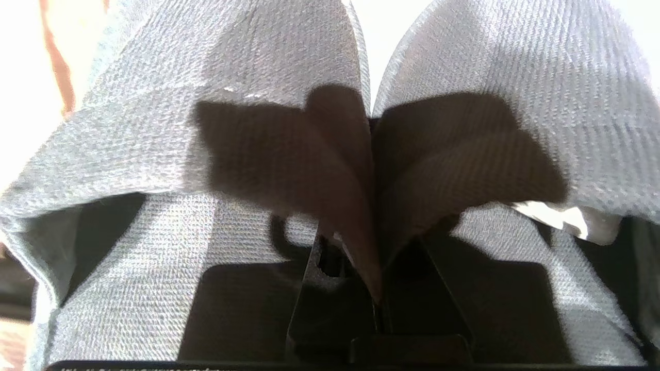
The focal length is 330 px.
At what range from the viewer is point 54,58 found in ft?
1.498

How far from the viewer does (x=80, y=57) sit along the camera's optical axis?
0.451 m

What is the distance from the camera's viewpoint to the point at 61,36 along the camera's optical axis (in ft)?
1.461

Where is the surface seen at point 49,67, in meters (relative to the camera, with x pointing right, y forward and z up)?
(-0.396, 0.462, 0.166)

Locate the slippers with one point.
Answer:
(464, 103)

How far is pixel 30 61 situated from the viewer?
463mm

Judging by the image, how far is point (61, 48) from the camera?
45.1 cm

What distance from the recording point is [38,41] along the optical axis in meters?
0.452

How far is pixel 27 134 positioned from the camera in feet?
1.644

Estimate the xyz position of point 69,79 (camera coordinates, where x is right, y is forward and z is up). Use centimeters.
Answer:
(-37.0, 46.3, 14.9)

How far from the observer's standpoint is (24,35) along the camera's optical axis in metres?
0.452
